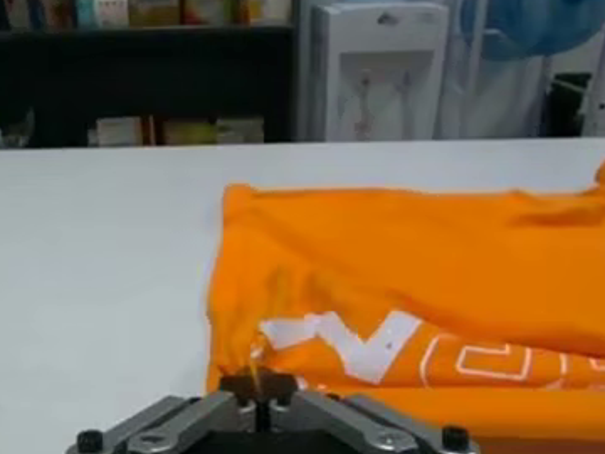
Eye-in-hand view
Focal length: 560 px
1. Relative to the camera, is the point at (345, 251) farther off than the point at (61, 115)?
No
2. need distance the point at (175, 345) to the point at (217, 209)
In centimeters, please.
Around 18.7 cm
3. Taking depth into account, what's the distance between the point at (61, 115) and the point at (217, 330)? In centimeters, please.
Around 167.0 cm
